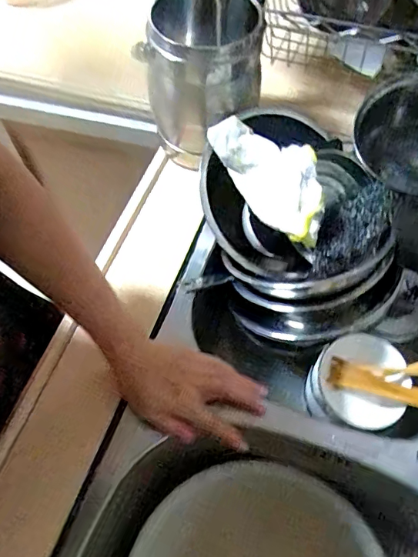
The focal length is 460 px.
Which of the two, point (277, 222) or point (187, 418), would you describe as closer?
point (187, 418)

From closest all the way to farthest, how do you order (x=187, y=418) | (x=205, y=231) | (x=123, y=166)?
1. (x=187, y=418)
2. (x=205, y=231)
3. (x=123, y=166)

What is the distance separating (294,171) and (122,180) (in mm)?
499

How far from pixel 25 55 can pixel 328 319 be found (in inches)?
34.62

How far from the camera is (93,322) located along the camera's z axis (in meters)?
0.454

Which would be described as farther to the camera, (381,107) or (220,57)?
(381,107)

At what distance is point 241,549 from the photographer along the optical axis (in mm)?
544

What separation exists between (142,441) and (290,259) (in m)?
0.287

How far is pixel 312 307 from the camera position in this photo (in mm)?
539

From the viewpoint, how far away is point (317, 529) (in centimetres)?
53.3

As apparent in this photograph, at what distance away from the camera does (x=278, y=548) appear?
538 millimetres

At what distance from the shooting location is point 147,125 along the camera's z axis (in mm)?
742

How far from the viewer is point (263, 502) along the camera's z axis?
0.553 metres

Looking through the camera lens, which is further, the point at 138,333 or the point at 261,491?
the point at 261,491

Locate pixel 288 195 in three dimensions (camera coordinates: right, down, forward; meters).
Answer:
(0.088, -0.092, 0.516)

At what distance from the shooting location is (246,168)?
0.537 metres

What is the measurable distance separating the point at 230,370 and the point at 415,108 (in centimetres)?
42.1

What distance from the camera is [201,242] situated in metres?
0.580

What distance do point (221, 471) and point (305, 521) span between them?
113 millimetres

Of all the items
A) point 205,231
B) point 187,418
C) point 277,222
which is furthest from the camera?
point 205,231

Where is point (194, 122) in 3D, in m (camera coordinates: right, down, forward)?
(-0.018, -0.193, 0.582)

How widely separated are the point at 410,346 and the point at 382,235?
21.8 cm

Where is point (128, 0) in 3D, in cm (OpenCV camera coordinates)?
(-15.3, -52.7, 89.8)
